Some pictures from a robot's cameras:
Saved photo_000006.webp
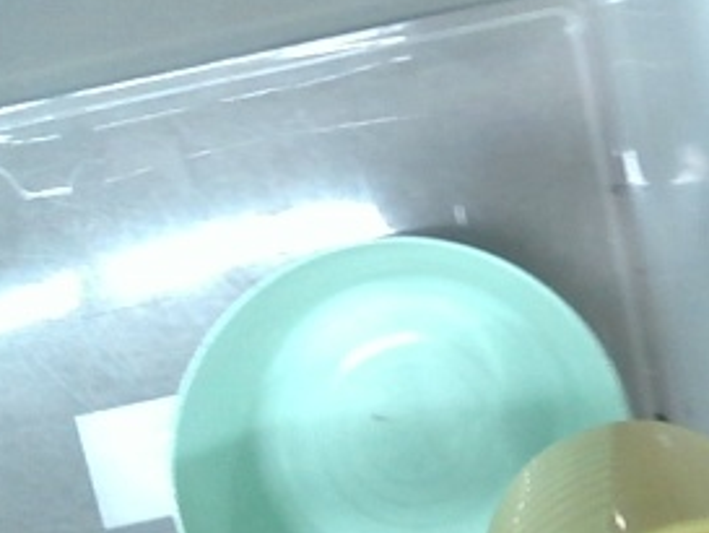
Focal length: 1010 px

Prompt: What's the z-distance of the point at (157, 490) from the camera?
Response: 31.6 cm.

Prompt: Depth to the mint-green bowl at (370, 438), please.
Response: 30.6 cm.

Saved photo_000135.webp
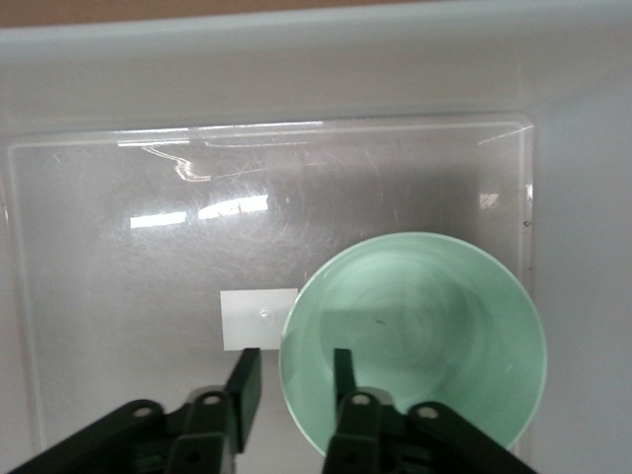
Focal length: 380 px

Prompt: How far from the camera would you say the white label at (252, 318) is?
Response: 22.1 cm.

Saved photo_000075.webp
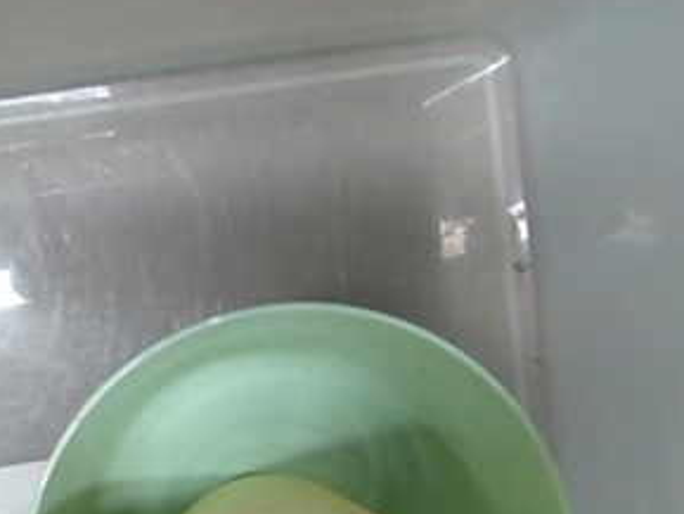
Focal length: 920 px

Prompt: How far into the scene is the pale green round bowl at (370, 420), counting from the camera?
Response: 24.2 cm.

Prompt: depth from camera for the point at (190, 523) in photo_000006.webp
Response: 29.2 cm.

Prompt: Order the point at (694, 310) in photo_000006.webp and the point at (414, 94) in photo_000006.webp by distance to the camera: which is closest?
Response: The point at (694, 310) in photo_000006.webp.

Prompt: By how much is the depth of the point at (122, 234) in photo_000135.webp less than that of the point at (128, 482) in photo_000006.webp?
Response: 9.8 cm.

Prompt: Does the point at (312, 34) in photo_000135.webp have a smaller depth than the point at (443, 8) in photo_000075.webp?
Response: Yes.

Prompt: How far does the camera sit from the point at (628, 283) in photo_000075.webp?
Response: 22.2 cm.

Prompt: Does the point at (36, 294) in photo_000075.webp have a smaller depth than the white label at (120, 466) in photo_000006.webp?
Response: Yes.

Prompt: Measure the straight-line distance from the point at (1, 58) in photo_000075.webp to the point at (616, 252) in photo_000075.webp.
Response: 14.7 cm.

